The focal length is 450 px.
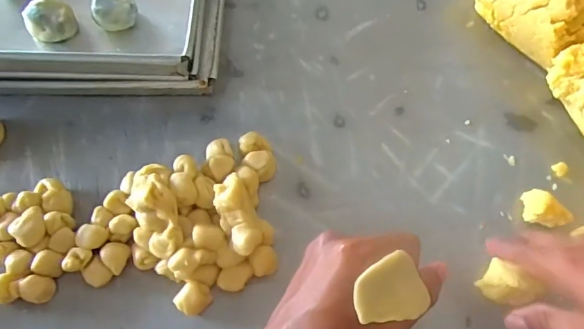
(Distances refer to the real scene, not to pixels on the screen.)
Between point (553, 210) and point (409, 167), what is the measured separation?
0.358ft

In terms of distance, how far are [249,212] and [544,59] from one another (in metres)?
0.288

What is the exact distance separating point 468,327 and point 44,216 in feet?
1.057

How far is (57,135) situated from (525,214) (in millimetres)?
393

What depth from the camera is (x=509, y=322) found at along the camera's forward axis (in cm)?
29.6

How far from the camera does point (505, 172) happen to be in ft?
1.237

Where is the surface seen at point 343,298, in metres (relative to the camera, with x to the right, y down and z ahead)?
(0.030, 0.078, 0.263)

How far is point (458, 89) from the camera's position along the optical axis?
0.413m

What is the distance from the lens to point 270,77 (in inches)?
16.41

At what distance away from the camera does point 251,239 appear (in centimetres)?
32.7

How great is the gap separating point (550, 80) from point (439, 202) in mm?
139

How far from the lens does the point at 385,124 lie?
0.400 meters

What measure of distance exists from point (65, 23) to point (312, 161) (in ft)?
0.783

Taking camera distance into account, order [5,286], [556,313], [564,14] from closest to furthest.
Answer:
[556,313] < [5,286] < [564,14]

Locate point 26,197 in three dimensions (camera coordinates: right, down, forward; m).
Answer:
(-0.206, 0.026, 0.349)

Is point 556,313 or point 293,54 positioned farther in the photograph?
point 293,54

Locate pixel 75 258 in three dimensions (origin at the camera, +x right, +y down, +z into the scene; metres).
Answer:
(-0.159, 0.069, 0.332)

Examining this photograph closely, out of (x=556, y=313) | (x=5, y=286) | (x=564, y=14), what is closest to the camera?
(x=556, y=313)

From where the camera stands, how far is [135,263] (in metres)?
0.337

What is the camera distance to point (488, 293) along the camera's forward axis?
328 millimetres

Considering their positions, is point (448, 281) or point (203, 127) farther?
point (203, 127)

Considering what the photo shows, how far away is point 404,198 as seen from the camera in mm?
371

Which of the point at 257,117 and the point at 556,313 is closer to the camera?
the point at 556,313
